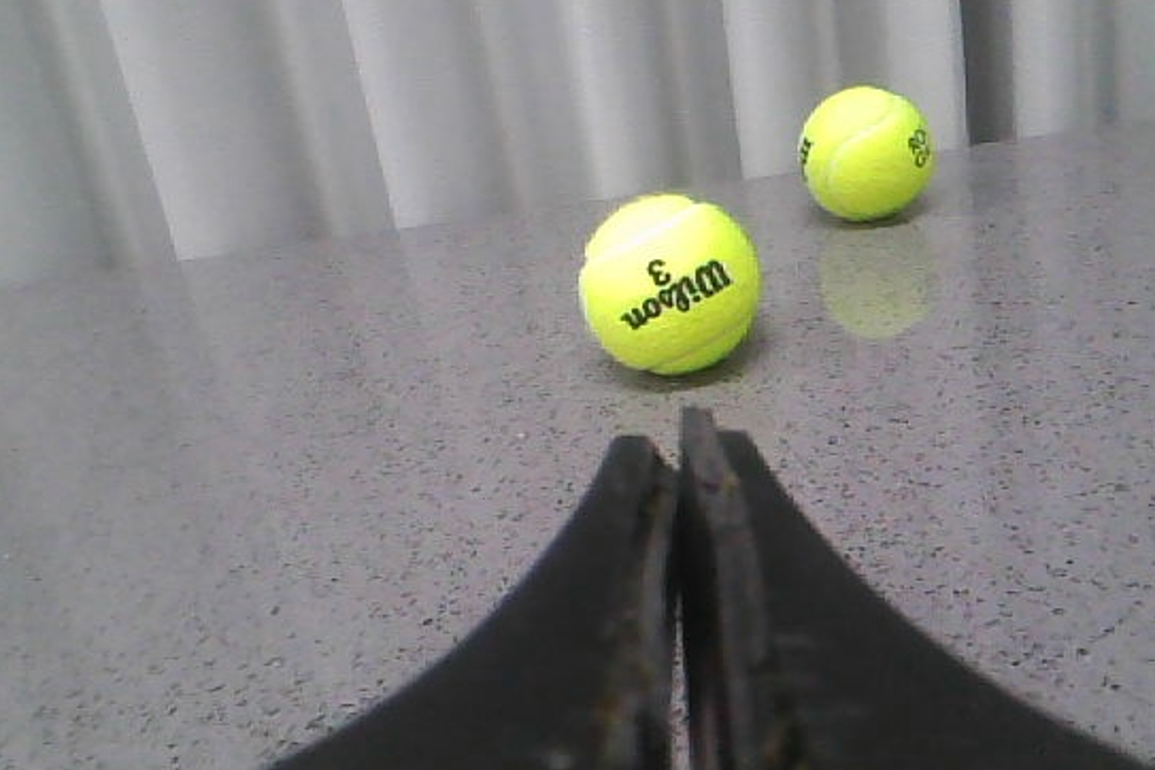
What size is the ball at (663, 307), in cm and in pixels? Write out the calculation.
Real span: about 6.5 cm
Edge pixels: (649, 371), (689, 199)
Apparent span = sqrt((689 - 649)^2 + (371 - 199)^2) = 177 px
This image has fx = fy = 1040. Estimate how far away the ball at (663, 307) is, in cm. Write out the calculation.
Distance = focal length * real span / apparent span = 1040 * 6.5 / 177 = 38.2 cm
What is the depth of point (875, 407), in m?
0.351
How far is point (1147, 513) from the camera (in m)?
0.273
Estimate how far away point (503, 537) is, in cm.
31.0
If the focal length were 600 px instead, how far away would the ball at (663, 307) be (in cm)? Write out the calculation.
Distance = focal length * real span / apparent span = 600 * 6.5 / 177 = 22.0 cm
